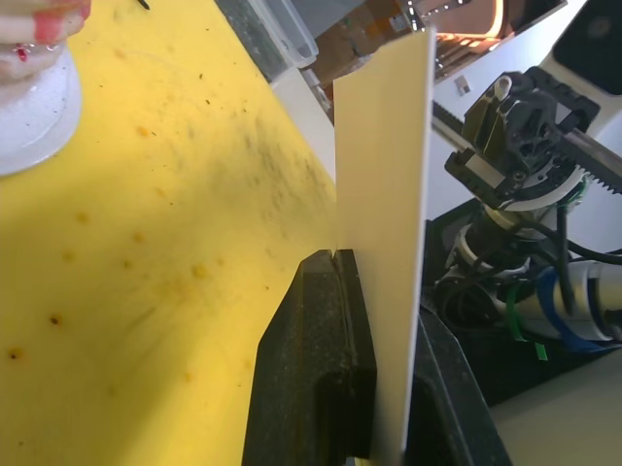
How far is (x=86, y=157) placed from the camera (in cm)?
16.2

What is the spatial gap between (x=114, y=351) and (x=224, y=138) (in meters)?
0.176

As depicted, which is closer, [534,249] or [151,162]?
[151,162]

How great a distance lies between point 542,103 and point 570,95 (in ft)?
0.041

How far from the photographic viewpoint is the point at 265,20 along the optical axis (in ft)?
1.272

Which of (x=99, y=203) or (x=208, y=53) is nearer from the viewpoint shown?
(x=99, y=203)

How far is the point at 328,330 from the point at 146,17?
10.71 inches

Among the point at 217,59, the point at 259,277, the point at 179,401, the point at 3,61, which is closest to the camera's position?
the point at 3,61

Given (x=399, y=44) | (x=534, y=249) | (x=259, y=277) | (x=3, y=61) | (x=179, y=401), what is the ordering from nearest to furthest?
(x=399, y=44) < (x=3, y=61) < (x=179, y=401) < (x=259, y=277) < (x=534, y=249)

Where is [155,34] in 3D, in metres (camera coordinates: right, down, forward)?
(-0.106, -0.130, 0.253)

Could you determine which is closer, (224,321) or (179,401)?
(179,401)

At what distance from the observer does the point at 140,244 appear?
0.166m

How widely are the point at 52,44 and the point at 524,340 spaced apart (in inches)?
13.11

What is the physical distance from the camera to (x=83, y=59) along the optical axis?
185mm

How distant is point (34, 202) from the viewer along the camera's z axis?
0.134m

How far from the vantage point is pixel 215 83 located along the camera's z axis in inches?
11.75

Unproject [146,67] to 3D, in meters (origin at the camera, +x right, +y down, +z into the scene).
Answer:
(-0.101, -0.097, 0.227)

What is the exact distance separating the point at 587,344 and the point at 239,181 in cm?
26.4

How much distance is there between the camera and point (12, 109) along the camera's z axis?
0.424 feet

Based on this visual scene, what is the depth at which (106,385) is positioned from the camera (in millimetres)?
126

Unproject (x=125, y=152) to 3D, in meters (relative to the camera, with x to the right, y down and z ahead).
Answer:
(-0.090, -0.037, 0.182)

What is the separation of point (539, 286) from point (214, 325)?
0.761 ft

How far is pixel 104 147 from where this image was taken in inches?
6.81
